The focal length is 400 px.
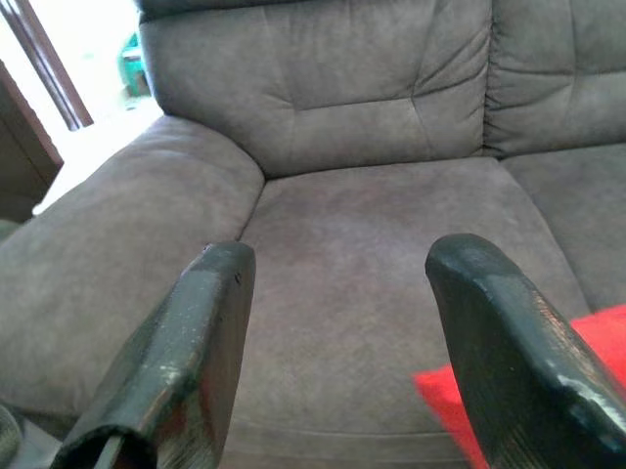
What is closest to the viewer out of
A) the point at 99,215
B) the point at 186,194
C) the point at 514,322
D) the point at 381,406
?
the point at 514,322

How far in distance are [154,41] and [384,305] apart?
26.76 inches

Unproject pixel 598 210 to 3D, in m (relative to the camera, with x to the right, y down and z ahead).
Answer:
(0.398, -0.028, 0.560)

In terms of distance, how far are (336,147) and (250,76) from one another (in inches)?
8.15

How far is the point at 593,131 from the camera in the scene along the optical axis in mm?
709

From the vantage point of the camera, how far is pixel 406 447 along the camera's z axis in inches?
16.68

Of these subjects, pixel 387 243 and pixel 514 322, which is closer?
pixel 514 322

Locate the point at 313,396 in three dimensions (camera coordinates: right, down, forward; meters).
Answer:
(-0.004, 0.179, 0.428)

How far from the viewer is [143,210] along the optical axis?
21.23 inches

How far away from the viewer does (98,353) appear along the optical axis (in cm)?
39.5

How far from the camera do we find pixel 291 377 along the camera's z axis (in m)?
0.437

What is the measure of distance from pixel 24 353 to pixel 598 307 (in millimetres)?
612

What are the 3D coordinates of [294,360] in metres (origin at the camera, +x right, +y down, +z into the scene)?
(-0.024, 0.145, 0.445)

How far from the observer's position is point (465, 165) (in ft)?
2.403

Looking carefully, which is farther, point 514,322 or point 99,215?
point 99,215

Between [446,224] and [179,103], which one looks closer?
[446,224]

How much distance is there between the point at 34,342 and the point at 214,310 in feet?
1.393

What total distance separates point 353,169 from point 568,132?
394 mm

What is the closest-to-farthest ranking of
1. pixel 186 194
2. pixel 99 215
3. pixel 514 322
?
pixel 514 322 → pixel 99 215 → pixel 186 194

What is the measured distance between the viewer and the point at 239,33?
28.94 inches

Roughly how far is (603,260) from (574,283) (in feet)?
0.191

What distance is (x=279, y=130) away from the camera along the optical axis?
30.25 inches

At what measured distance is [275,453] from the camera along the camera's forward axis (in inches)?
17.54
